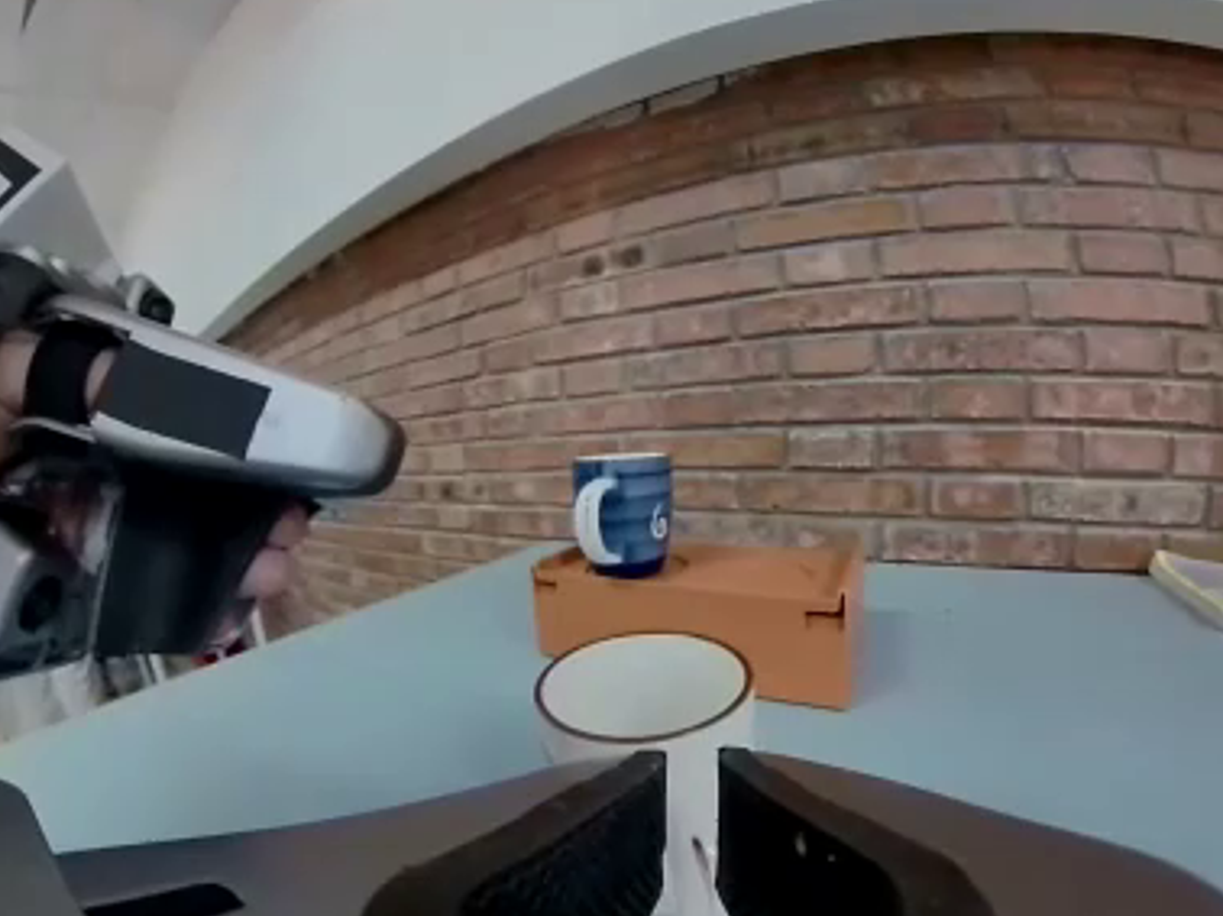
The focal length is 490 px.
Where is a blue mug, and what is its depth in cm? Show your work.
Position in the image: (626, 490)
Edges: (622, 454), (622, 577)
Size in pixels = 577 - 454 = 123 px
Physical size ≈ 8.9 cm
Distance = focal length · physical size / size in pixels = 490 · 8.9 / 123 = 35.5 cm
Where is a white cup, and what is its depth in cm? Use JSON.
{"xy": [587, 691], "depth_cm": 18.4}
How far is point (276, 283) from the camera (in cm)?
102.2
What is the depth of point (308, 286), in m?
1.069
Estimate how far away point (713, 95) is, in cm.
56.2
